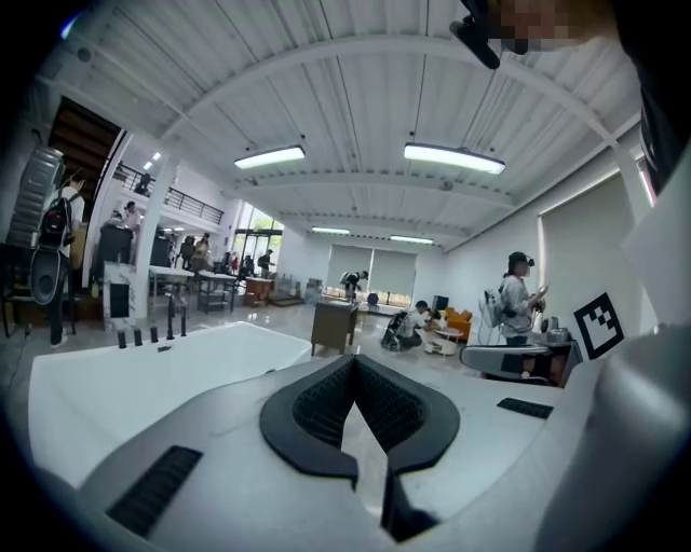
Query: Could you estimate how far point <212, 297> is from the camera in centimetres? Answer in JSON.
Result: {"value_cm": 277}
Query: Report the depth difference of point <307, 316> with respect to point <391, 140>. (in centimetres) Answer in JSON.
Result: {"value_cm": 243}
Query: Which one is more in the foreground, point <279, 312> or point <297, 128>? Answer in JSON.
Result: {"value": "point <297, 128>"}
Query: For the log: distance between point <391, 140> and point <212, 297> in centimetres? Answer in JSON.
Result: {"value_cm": 419}
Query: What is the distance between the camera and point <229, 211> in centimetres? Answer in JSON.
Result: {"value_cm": 497}
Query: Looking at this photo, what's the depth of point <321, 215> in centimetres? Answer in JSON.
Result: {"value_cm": 455}
